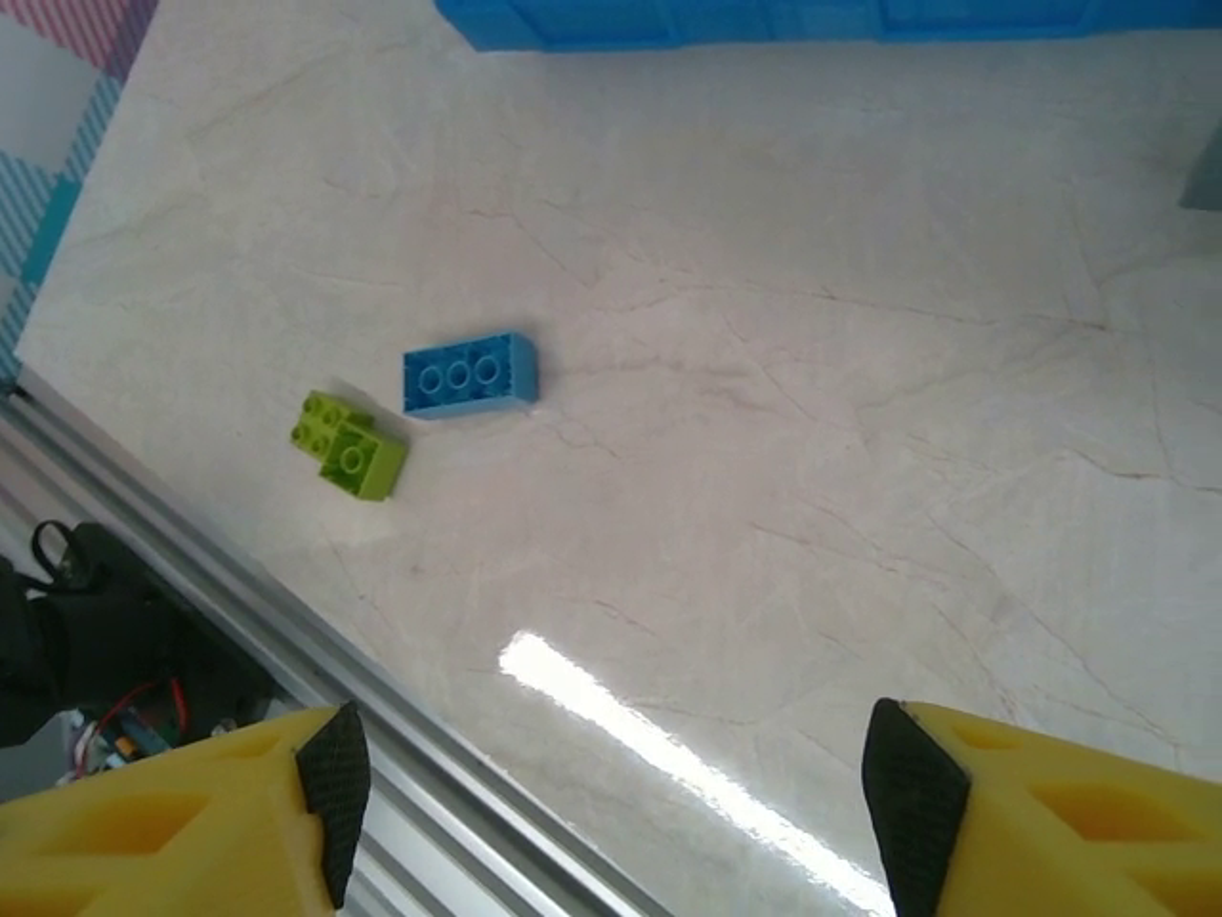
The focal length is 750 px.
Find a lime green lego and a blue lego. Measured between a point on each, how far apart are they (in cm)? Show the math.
Lime green lego: pixel (350, 444), depth ~ 38.6 cm
Blue lego: pixel (468, 375), depth ~ 35.1 cm
Offset across the image ~ 7.4 cm
Depth offset = 38.6 - 35.1 = 3.5 cm
Distance = sqrt(offset across the image**2 + depth offset**2) = sqrt(7.4**2 + 3.5**2) = 8.2 cm
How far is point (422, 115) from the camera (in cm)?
41.1
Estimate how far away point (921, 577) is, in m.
0.282
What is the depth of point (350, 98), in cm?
43.6
